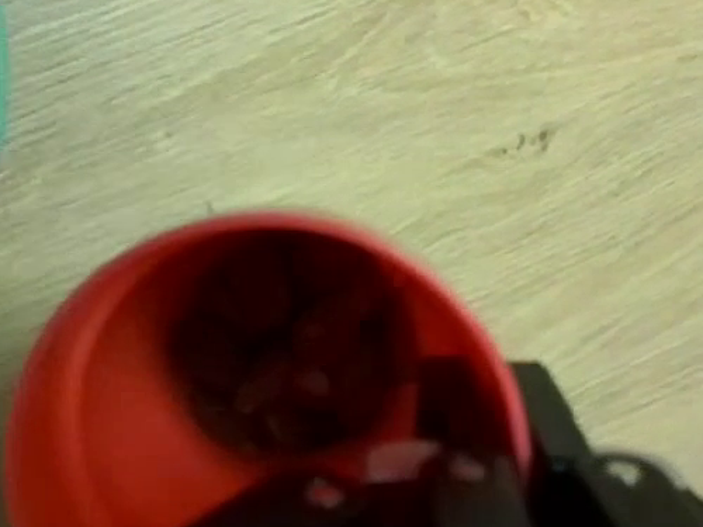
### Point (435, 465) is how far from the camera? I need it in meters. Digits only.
0.131

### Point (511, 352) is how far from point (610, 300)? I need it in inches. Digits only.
2.1

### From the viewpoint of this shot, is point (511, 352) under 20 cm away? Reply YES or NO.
NO.

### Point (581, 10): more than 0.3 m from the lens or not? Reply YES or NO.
YES.

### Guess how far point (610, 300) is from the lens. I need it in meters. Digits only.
0.440

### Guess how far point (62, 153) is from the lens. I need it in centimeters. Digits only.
30.5

